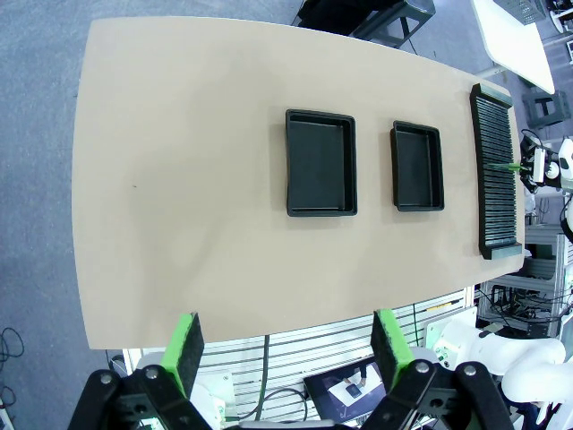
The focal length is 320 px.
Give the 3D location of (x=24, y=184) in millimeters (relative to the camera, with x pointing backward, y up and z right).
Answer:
(-1085, 157, -1157)

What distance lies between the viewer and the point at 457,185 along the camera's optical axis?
2.393 ft

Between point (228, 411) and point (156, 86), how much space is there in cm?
70.6

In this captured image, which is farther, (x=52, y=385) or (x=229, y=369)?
(x=52, y=385)

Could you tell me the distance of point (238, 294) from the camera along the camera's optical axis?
54.7 centimetres

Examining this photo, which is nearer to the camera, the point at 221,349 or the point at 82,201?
the point at 82,201

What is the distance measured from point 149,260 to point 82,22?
1.422 meters

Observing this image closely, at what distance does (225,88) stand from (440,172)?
495 mm

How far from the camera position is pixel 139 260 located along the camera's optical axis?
0.488m

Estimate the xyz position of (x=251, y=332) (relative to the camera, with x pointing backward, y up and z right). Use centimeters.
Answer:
(-55.5, -20.4, -6.4)

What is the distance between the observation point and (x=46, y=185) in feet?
3.691

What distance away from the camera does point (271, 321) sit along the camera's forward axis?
1.863 feet

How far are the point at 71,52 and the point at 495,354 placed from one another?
2.001 meters

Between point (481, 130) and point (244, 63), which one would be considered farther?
point (481, 130)

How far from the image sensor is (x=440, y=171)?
0.672 m

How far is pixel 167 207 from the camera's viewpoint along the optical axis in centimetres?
50.3

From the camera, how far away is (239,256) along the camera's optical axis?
547 millimetres

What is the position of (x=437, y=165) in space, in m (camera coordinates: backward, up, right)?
(-0.675, 0.124, 0.344)

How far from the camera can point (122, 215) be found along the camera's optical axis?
0.477m

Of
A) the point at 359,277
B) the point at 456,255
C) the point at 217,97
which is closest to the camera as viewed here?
the point at 217,97

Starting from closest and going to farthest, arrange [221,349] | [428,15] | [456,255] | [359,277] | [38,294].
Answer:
[359,277]
[221,349]
[456,255]
[38,294]
[428,15]

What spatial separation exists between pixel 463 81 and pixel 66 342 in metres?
1.820

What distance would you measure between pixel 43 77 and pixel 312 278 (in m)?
1.491
